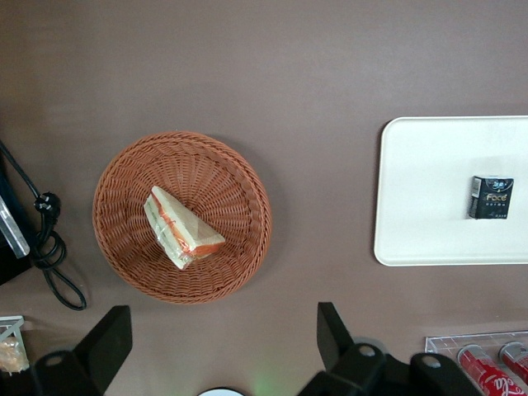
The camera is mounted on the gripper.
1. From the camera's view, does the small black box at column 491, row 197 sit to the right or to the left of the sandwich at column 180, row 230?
right
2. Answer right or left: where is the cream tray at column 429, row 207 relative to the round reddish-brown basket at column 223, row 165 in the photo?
right
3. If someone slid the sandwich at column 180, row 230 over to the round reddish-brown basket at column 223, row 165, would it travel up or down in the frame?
up
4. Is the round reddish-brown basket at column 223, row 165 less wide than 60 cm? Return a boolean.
true
